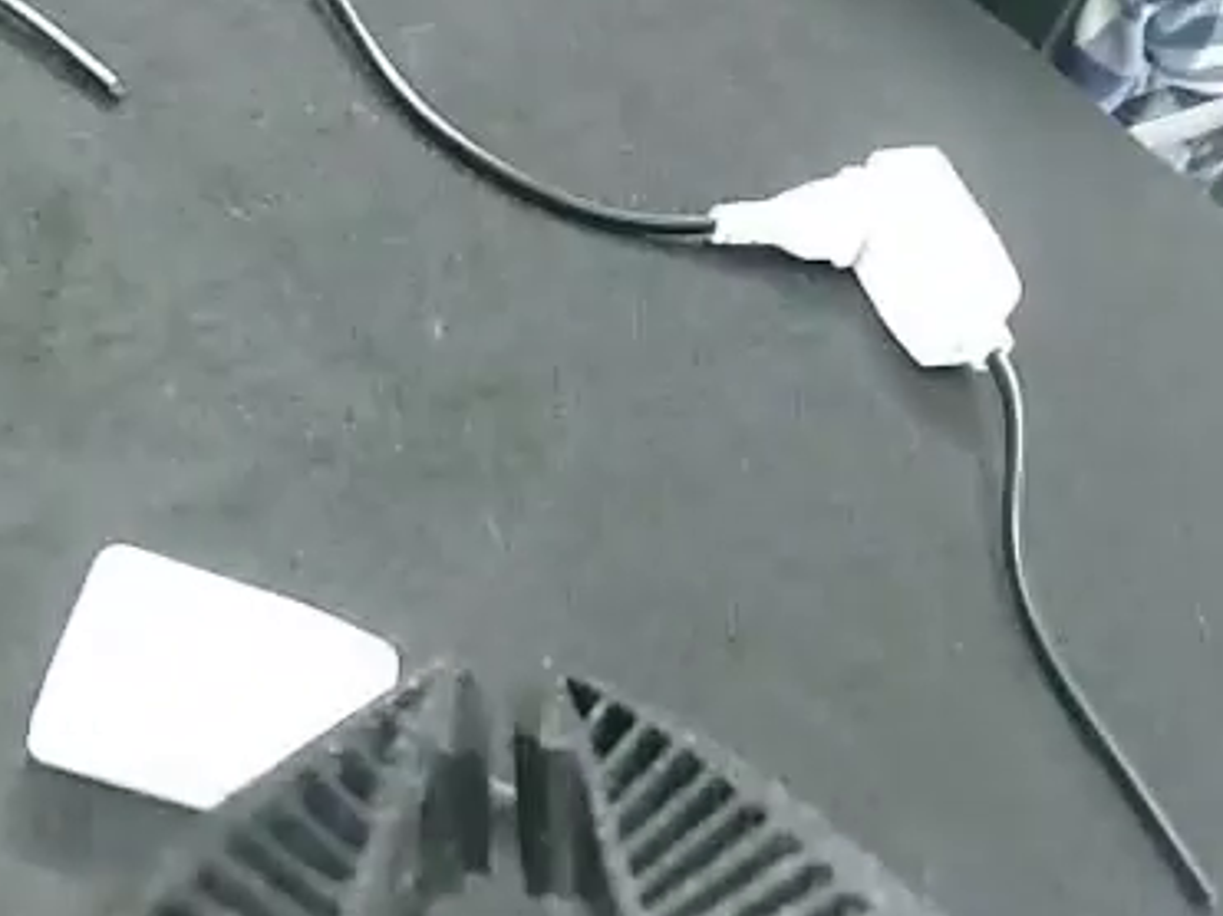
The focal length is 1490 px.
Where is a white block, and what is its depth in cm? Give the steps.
Pixel: (202, 667)
Endpoints: (178, 807), (251, 588)
Size in pixels = √((251 − 178)² + (807 − 588)²) = 231 px
Real size ≈ 3.8 cm
Depth = focal length × real size / size in pixels = 1490 × 3.8 / 231 = 24.5 cm
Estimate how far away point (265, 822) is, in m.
0.10
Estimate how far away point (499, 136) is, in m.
0.35
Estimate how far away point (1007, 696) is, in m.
0.31
